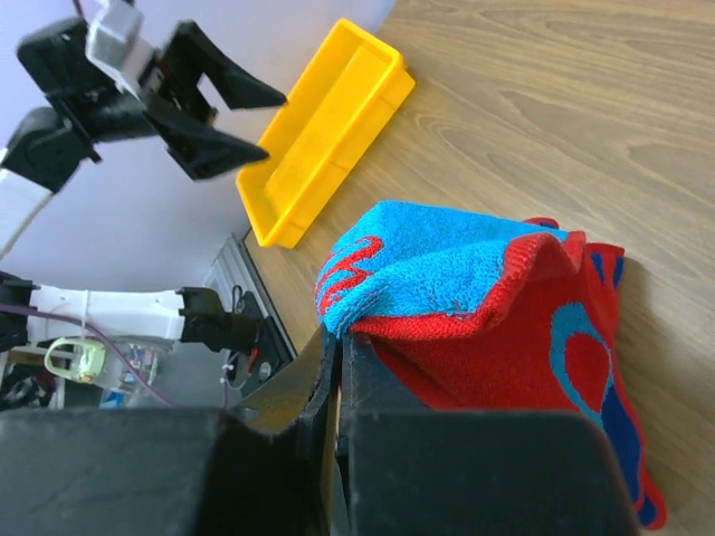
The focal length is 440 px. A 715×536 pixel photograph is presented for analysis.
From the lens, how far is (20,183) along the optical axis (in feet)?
1.517

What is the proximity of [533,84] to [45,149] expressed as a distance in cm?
54.1

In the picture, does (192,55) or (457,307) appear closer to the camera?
(457,307)

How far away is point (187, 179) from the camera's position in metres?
0.868

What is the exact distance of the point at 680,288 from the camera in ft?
1.161

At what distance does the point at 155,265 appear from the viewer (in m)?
0.948

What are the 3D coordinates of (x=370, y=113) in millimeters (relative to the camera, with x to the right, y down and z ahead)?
(16, -236, 660)

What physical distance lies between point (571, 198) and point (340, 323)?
0.393 meters

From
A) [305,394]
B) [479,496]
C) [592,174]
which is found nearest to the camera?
[479,496]

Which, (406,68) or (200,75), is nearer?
(200,75)

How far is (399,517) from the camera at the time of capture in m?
0.029

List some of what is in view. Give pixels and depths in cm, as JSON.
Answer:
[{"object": "towel", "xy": [480, 296], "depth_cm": 12.9}]

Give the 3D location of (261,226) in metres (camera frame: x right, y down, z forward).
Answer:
(-0.170, -0.079, 0.770)

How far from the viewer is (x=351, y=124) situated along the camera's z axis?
2.152ft

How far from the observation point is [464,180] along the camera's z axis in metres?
0.548

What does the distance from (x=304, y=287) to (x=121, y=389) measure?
53.5 cm

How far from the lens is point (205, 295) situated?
706 millimetres

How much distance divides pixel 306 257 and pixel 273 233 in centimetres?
6.8
